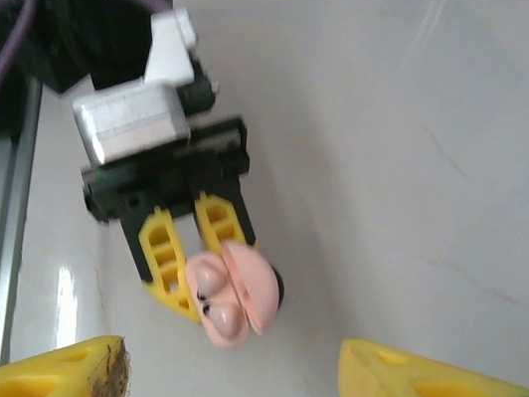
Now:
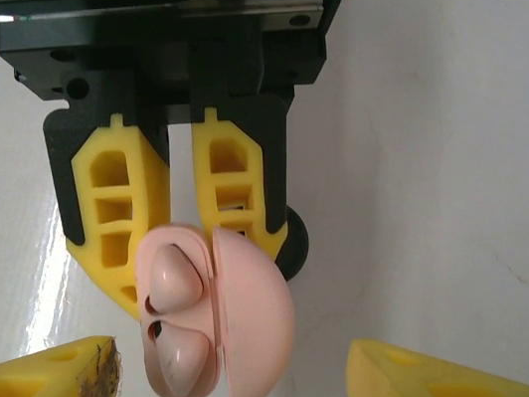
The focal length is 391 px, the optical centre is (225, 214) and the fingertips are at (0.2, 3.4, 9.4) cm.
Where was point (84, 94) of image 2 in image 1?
[136, 203]
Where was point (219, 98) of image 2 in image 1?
[204, 186]
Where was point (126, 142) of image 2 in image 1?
[163, 215]
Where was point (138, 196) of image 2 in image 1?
[177, 246]
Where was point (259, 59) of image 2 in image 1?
[218, 164]
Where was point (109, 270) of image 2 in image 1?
[170, 293]
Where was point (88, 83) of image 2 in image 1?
[138, 197]
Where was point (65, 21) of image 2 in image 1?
[121, 170]
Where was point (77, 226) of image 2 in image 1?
[147, 272]
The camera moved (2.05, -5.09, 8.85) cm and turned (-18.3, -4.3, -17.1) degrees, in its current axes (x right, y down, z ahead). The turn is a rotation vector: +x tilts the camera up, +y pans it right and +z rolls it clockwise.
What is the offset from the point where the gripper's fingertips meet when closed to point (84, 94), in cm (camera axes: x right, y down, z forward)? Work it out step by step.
Same point in image 1: (136, 203)
Lens distortion: small
With the camera's turn undone = (136, 203) rotated by (18.3, 4.3, 17.1) degrees = (188, 52)
Disparity in x = 188 - 84 = 104 px
Pixels from centre = 188 - 225 = -37 px
Depth = (focal length * move right - pixels from centre * move ahead) / disparity = (391 * 2.05 - (-37) * 8.85) / 104 = (801.55 - (-327.45)) / 104 = 1129 / 104 = 10.9 cm
Right of the camera = (x - centre x) * depth / focal length = (84 - 225) * 10.9 / 391 = -3.9 cm
Down from the camera = (y - centre y) * depth / focal length = (94 - 214) * 10.9 / 391 = -3.3 cm
Offset = (right, down, depth) - fingertips = (-3.9, -3.3, 10.9) - (0.2, 3.4, 9.4) = (-4.1, -6.7, 1.5) cm
Is that point where the fingertips would close? no
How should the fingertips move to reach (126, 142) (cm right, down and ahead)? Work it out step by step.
Same point in image 1: (163, 215)
Lens distortion: small
With the camera's turn undone = (163, 215) rotated by (18.3, 4.3, 17.1) degrees = (212, 73)
Disparity in x = 212 - 126 = 86 px
Pixels from centre = 212 - 225 = -13 px
Depth = (focal length * move right - pixels from centre * move ahead) / disparity = (391 * 2.05 - (-13) * 8.85) / 86 = (801.55 - (-115.05)) / 86 = 916.6 / 86 = 10.7 cm
Right of the camera = (x - centre x) * depth / focal length = (126 - 225) * 10.7 / 391 = -2.7 cm
Down from the camera = (y - centre y) * depth / focal length = (142 - 214) * 10.7 / 391 = -2.0 cm
Offset = (right, down, depth) - fingertips = (-2.7, -2.0, 10.7) - (0.2, 3.4, 9.4) = (-2.9, -5.4, 1.3) cm
Is that point where the fingertips would close? no
